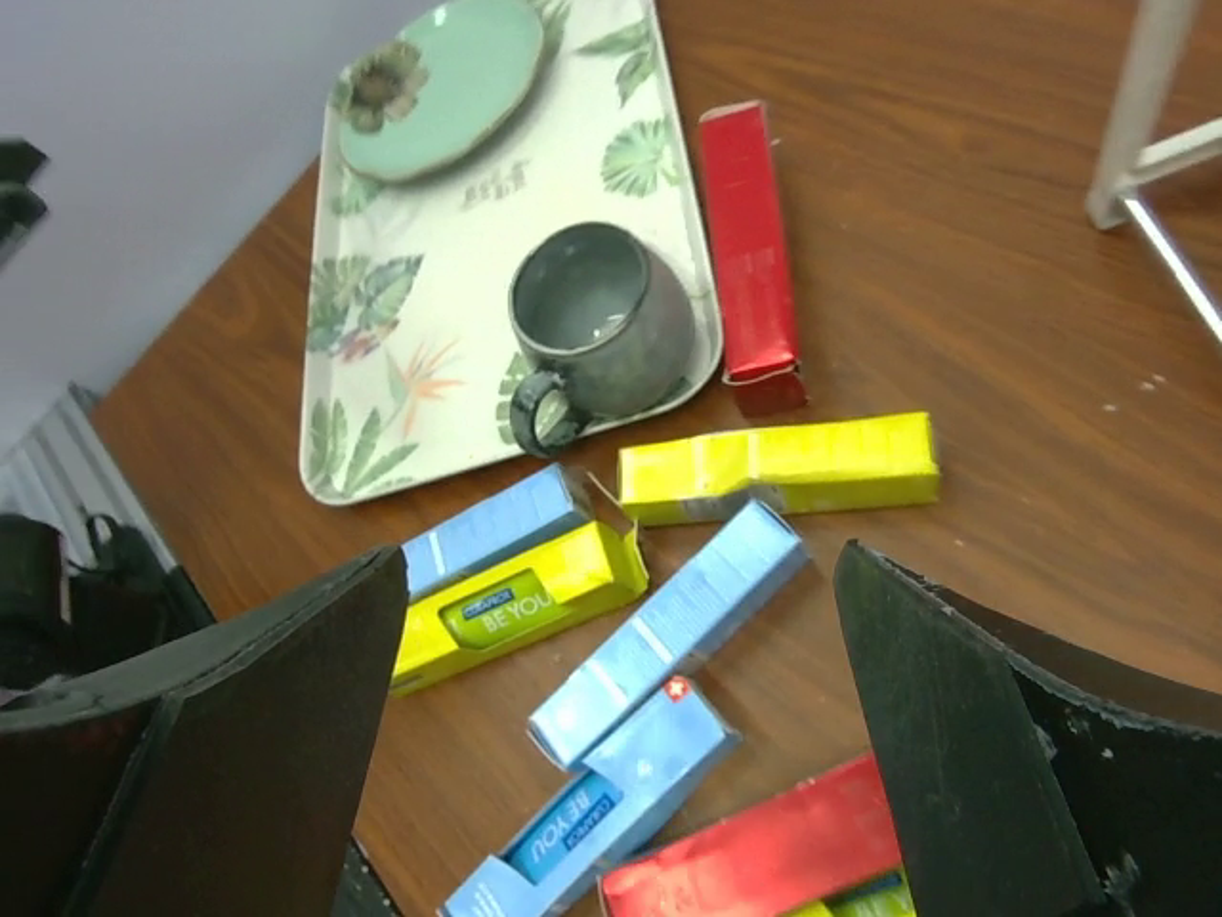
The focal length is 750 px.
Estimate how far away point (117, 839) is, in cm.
6.6
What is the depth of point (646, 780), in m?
0.346
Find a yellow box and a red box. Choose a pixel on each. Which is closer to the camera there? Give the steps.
Yellow box: at (871, 463), depth ≈ 35.2 cm
Red box: at (736, 144), depth ≈ 44.5 cm
Compare the depths: 35.2 < 44.5
Closer to the camera: yellow box
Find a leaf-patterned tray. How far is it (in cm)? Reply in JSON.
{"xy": [413, 362], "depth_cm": 53.3}
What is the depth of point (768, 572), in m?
0.357
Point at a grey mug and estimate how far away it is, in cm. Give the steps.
Location: (600, 310)
Edge pixels: (602, 224), (602, 417)
Span in the image = 417 - 224 = 193 px
Real span ≈ 10.4 cm
Depth = focal length * real span / span in the image = 750 * 10.4 / 193 = 40.4 cm
